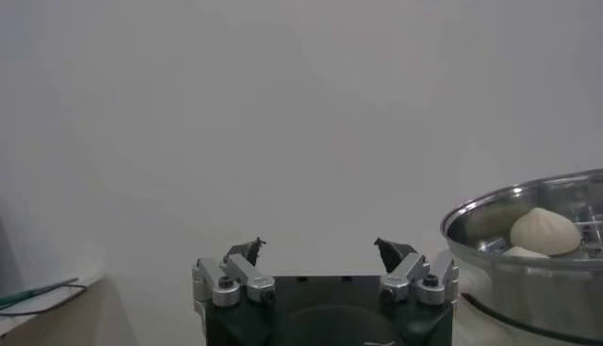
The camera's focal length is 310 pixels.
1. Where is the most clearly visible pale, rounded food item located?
Inside the round metal vessel
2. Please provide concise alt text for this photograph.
A robotic gripper faces a plain wall, with white buns in a shiny metal vessel to the right.
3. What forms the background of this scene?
The background is a plain, pale grey surface that resembles a wall.
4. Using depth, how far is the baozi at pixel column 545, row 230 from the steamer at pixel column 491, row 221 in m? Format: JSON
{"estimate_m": 0.065}
